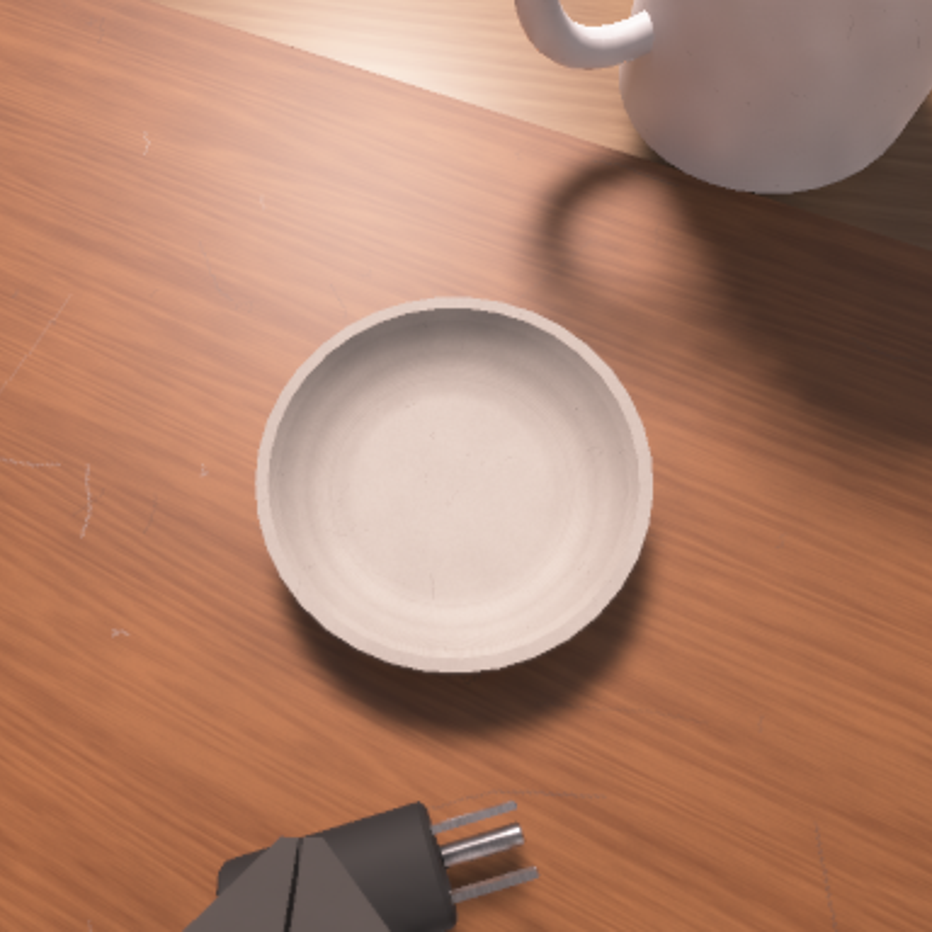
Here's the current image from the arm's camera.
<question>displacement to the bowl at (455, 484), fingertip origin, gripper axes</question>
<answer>3.5 centimetres right; 7.3 centimetres up; 5.0 centimetres forward.</answer>
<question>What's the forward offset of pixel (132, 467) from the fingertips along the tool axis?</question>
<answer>6.5 centimetres.</answer>
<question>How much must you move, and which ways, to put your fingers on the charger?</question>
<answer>2.1 centimetres right; 0.1 centimetres up; 0.3 centimetres forward.</answer>
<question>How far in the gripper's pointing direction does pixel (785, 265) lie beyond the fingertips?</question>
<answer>6.3 centimetres.</answer>
